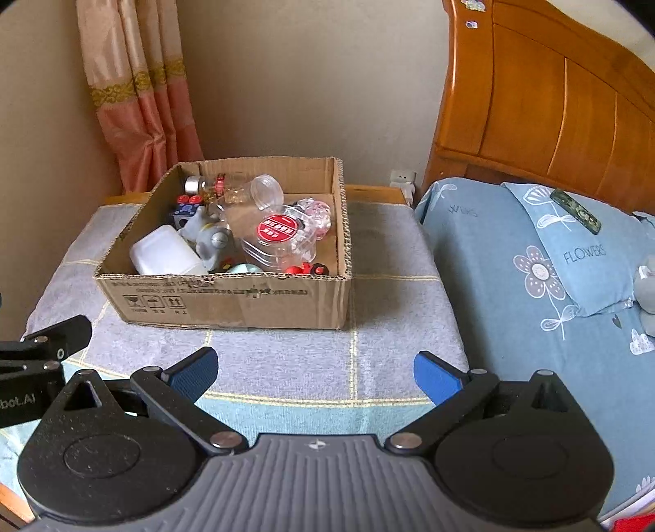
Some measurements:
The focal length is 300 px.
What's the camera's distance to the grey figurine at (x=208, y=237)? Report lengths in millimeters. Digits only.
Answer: 296
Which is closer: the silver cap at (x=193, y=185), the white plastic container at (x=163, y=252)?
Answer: white plastic container
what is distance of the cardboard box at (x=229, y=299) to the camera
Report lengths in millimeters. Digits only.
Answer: 263
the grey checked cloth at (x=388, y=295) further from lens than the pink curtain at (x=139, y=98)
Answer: No.
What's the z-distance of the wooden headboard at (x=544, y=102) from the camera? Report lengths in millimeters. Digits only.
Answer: 548
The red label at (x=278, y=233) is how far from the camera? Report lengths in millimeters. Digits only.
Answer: 316
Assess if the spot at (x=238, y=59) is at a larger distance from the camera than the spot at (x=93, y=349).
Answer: Yes.
